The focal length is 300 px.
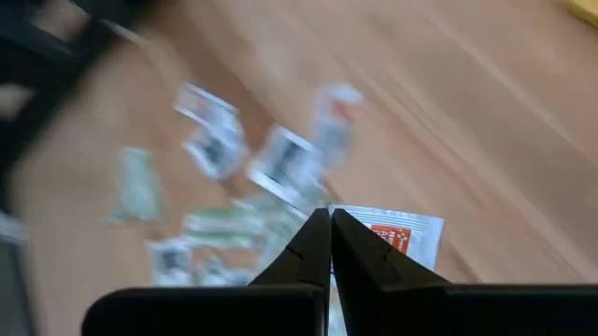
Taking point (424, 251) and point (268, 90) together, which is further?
point (268, 90)

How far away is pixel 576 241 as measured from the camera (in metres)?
0.170

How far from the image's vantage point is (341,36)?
0.255m

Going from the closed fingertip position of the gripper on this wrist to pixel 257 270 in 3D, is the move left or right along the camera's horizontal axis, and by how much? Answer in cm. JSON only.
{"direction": "left", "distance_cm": 5.1}

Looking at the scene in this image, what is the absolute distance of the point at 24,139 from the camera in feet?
1.429

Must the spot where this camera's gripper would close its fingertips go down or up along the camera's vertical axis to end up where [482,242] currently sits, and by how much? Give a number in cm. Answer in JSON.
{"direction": "down", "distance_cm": 2.9}

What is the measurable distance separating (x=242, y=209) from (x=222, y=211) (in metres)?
0.023

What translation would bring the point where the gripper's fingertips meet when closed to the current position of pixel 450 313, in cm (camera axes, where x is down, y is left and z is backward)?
(-0.1, -0.7, 7.4)

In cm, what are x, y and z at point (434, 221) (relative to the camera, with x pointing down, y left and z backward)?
(3.7, -8.7, -20.4)

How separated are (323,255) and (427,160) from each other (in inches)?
6.49

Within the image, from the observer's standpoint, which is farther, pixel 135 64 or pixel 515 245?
pixel 135 64

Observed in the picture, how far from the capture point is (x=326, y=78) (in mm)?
255

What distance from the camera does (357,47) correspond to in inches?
9.72

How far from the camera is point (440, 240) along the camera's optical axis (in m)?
0.200

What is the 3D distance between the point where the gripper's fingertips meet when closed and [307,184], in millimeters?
137

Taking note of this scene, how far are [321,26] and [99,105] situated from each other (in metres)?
0.314

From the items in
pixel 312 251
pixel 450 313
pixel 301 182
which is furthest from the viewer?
pixel 301 182

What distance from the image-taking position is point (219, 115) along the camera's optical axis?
0.299m

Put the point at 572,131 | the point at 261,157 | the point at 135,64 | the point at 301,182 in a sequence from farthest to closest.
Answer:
the point at 135,64
the point at 261,157
the point at 301,182
the point at 572,131

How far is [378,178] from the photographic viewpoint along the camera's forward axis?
0.224m

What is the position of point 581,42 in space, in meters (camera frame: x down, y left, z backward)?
(-0.077, -0.169, -0.183)

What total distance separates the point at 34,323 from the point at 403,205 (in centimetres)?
48.3

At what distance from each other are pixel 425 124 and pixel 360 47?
0.085 metres

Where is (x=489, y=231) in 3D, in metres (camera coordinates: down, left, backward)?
(0.040, -0.116, -0.189)

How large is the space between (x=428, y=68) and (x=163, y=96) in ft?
0.910

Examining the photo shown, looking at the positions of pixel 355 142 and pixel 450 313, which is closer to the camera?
pixel 450 313

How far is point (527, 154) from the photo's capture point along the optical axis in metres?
0.186
